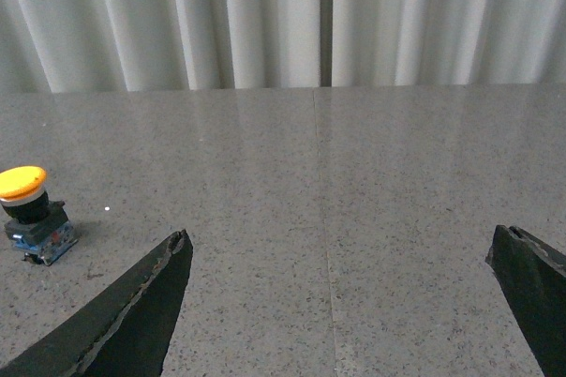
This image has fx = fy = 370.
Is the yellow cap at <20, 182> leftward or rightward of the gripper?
Pretty sure it's left.

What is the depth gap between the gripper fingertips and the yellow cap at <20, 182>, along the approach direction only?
Approx. 15.0 cm.

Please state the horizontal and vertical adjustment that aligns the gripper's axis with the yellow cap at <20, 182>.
Move 21.5 cm to the left and 8.4 cm down.

